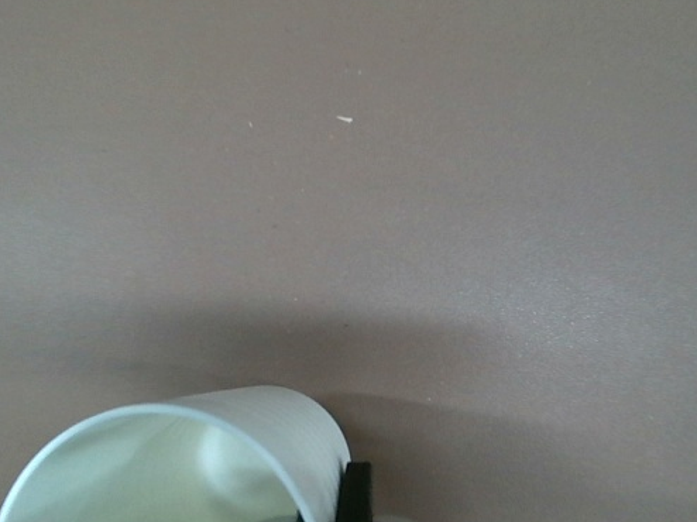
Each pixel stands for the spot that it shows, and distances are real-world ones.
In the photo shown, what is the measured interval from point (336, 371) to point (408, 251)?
2.14 inches

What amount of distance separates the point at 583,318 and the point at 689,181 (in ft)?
0.213

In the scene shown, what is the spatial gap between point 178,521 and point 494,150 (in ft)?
0.580

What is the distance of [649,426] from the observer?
0.190m

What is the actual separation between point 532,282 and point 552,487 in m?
0.076

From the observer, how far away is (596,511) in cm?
19.0

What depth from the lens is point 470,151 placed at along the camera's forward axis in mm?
213

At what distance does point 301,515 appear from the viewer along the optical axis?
4.73 inches

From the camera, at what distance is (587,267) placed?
0.659ft

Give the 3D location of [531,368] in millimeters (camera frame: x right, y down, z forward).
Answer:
(69, 40, 200)

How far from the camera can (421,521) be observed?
19.9cm

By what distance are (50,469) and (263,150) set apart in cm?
13.8

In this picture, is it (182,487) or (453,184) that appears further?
(453,184)

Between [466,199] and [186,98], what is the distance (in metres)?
0.123

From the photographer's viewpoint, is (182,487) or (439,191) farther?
(439,191)

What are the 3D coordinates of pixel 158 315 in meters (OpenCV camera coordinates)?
(-0.077, 0.022, 0.225)

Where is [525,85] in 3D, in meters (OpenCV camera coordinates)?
(0.069, -0.068, 0.213)

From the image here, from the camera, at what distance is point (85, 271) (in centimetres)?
23.2

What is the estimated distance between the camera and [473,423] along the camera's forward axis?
0.657 feet

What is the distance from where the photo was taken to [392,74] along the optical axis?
222mm

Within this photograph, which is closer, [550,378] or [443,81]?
[550,378]
